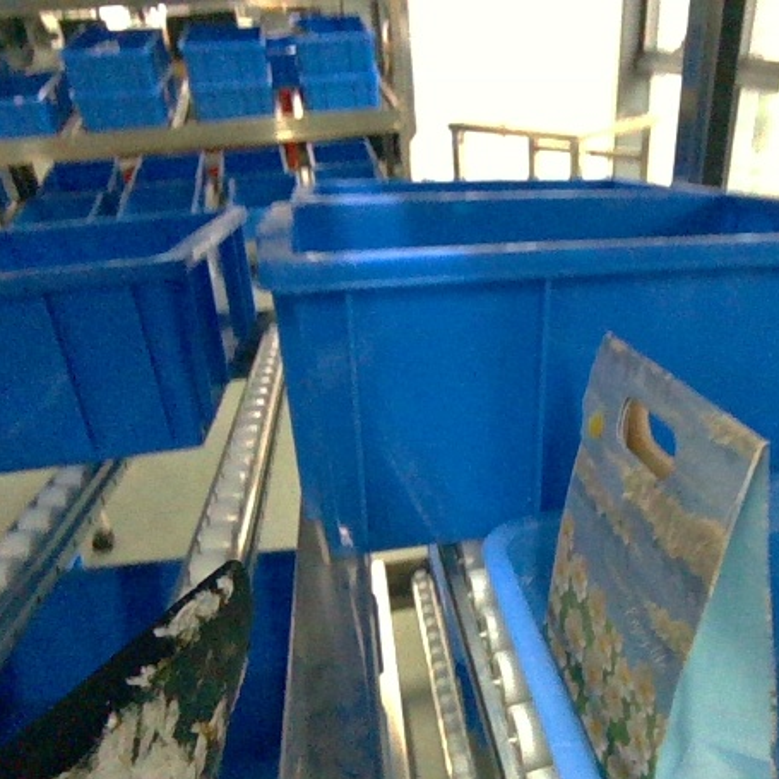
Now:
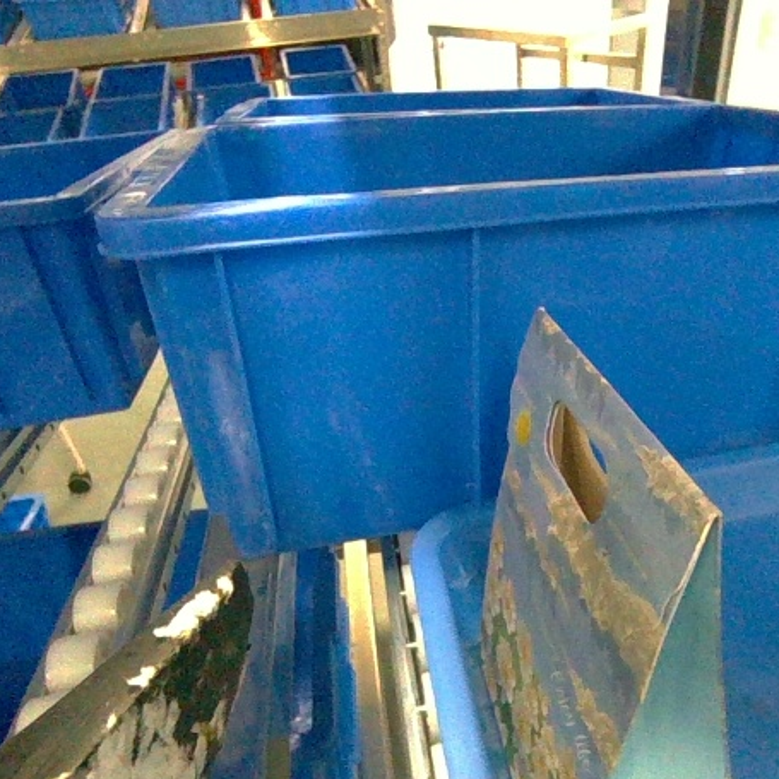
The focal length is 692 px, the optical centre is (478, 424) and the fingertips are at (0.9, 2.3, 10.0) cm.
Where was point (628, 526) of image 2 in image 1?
[695, 471]
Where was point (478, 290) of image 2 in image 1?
[547, 329]
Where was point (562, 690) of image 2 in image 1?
[636, 621]
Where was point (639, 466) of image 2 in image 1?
[702, 427]
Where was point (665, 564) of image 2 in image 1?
[725, 487]
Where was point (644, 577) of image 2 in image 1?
[709, 503]
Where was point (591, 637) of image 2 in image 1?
[664, 567]
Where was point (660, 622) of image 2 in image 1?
[723, 530]
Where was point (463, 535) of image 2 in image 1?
[524, 540]
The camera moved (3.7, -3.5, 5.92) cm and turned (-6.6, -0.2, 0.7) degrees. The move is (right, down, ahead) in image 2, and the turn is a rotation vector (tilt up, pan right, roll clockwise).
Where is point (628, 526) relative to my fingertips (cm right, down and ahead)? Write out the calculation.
Match in image 1: (695, 471)
Lens distortion: small
Without the rotation = (695, 471) rotated by (6.6, 0.2, -0.7) degrees = (698, 389)
Shift in y = 389 - 526 = -137 px
Pixels from centre = 389 - 424 = -35 px
Depth = (focal length × move down - pixels from centre × move ahead) / shift = (692 × (-3.5) - (-35) × 5.92) / (-137) = (-2422 - (-207.2)) / (-137) = -2214.8 / (-137) = 16.2 cm
Right of the camera = (x - centre x) × depth / focal length = (628 - 478) × 16.2 / 692 = 3.5 cm
Down from the camera = (y - centre y) × depth / focal length = (526 - 424) × 16.2 / 692 = 2.4 cm
From the fingertips = (right, down, depth) - fingertips = (3.5, 2.4, 16.2) - (0.9, 2.3, 10.0) = (2.6, 0.1, 6.2) cm
Between the fingers? no
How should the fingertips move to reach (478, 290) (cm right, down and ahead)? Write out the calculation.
Match in image 1: (547, 329)
Lens distortion: small
Without the rotation = (547, 329) rotated by (6.6, 0.2, -0.7) degrees = (549, 245)
Shift in x = 549 - 478 = 71 px
Pixels from centre = 549 - 478 = 71 px
Depth = (focal length × move right - pixels from centre × move ahead) / shift = (692 × 3.7 - 71 × 5.92) / 71 = (2560.4 - 420.32) / 71 = 2140.08 / 71 = 30.1 cm
Right of the camera = (x - centre x) × depth / focal length = (478 - 478) × 30.1 / 692 = 0.0 cm
Down from the camera = (y - centre y) × depth / focal length = (290 - 424) × 30.1 / 692 = -5.8 cm
From the fingertips = (right, down, depth) - fingertips = (0.0, -5.8, 30.1) - (0.9, 2.3, 10.0) = (-0.9, -8.1, 20.1) cm
Between the fingers? no
